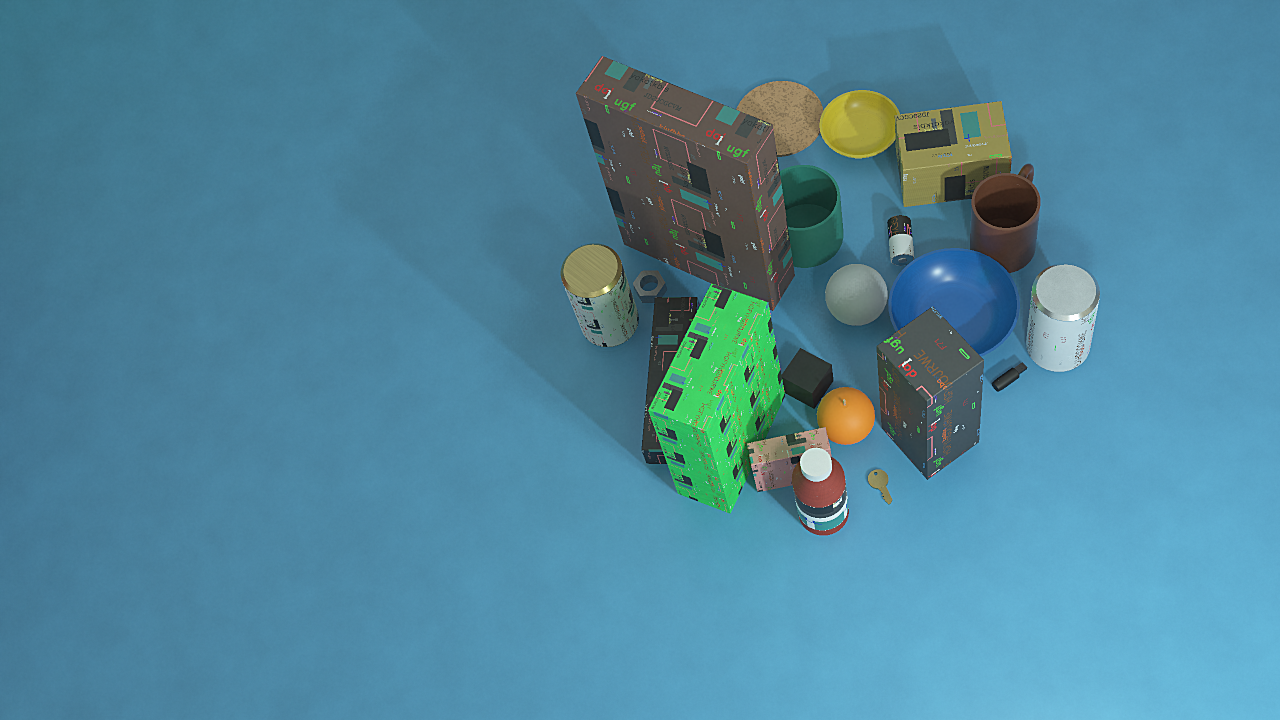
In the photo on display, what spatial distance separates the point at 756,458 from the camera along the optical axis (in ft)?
5.480

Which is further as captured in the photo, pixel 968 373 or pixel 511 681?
pixel 511 681

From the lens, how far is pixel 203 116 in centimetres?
207.6

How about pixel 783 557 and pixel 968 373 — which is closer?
pixel 968 373

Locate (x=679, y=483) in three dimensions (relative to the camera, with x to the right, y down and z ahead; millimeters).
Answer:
(41, 128, 1712)

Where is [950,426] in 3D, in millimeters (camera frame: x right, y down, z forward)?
(306, 66, 1630)

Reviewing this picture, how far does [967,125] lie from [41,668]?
115.7 cm

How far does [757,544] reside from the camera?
1.706m

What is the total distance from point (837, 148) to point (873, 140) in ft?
0.144

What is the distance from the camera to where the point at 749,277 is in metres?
1.783

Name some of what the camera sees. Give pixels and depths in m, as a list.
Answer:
- battery (900, 240): 1.811 m
- bottle (820, 492): 1.611 m

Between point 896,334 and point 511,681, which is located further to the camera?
point 511,681

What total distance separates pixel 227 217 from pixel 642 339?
0.548 m

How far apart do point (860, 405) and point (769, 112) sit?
16.54 inches

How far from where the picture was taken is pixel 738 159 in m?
1.569

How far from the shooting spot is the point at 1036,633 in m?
1.620

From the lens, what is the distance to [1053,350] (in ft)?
5.564

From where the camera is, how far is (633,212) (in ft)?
5.917
